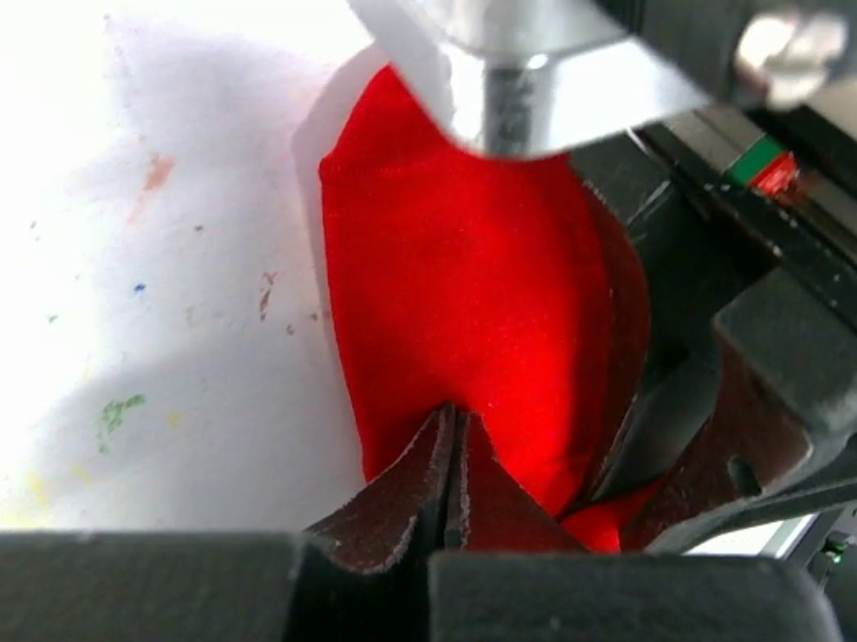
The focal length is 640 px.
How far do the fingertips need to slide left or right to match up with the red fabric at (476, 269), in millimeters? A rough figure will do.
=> 4 millimetres to the right
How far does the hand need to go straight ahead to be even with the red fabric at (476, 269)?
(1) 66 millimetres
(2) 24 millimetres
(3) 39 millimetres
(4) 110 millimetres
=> 2
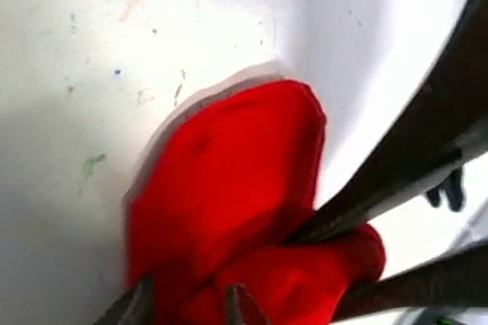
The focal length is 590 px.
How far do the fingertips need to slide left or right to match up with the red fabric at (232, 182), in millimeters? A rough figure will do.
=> 11 millimetres to the right
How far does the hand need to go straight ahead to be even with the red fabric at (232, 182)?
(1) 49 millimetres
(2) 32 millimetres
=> 2
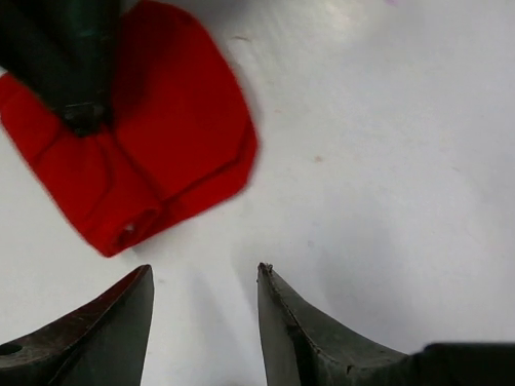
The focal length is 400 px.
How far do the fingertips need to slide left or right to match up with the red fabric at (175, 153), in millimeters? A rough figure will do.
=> 14 millimetres to the left
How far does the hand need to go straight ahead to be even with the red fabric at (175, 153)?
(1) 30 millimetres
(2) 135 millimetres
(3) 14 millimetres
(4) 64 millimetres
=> 4
